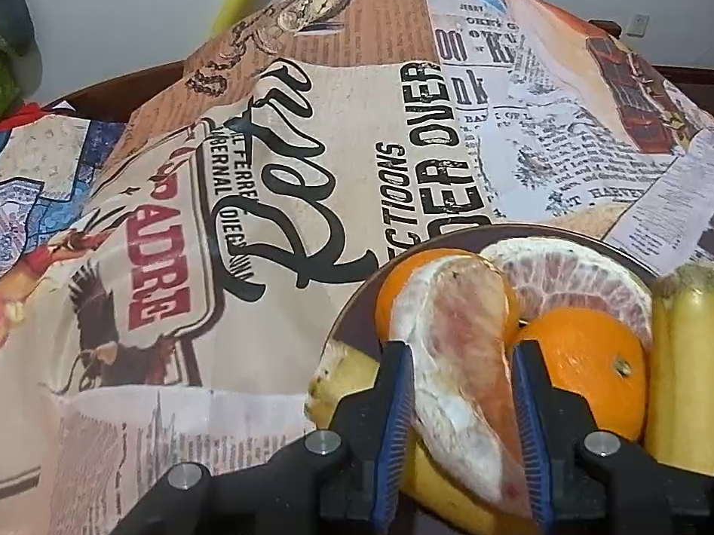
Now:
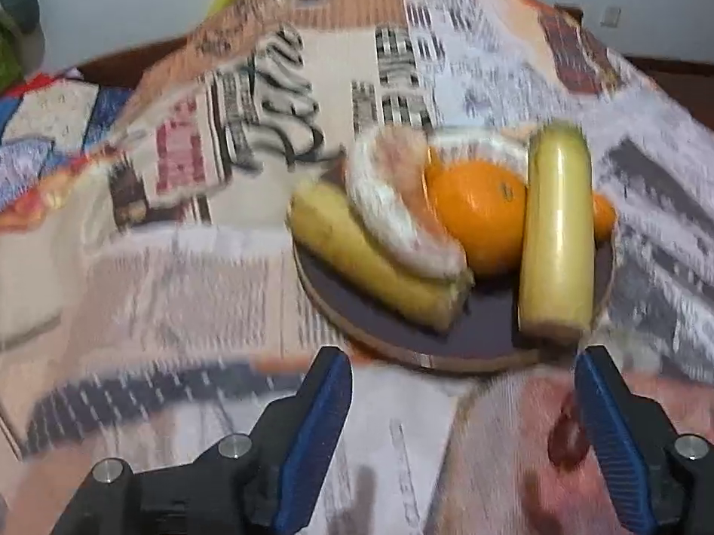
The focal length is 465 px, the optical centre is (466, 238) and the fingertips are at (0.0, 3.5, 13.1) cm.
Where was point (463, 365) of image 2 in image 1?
out of view
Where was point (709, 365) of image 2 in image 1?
out of view
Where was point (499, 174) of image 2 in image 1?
[611, 334]
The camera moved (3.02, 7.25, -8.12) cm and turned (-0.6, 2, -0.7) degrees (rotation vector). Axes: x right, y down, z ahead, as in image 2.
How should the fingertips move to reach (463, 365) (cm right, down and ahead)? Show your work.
Match in image 1: out of view, so can't triangulate
Depth ≈ 21.5 cm
Right of the camera ≈ -0.1 cm
Down from the camera ≈ 6.1 cm
From the fingertips = (right, down, depth) − fingertips = (-0.1, 6.1, 21.5) − (0.0, 3.5, 13.1) = (-0.1, 2.6, 8.4) cm
Would closing now pinch that exact spot? no
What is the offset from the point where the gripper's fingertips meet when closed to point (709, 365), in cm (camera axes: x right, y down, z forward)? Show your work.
Match in image 1: out of view, so can't triangulate
Depth ≈ 23.5 cm
Right of the camera ≈ 14.0 cm
Down from the camera ≈ 7.4 cm
From the fingertips = (right, down, depth) − fingertips = (14.0, 7.4, 23.5) − (0.0, 3.5, 13.1) = (14.0, 3.9, 10.4) cm
Would closing now pinch that exact spot? no
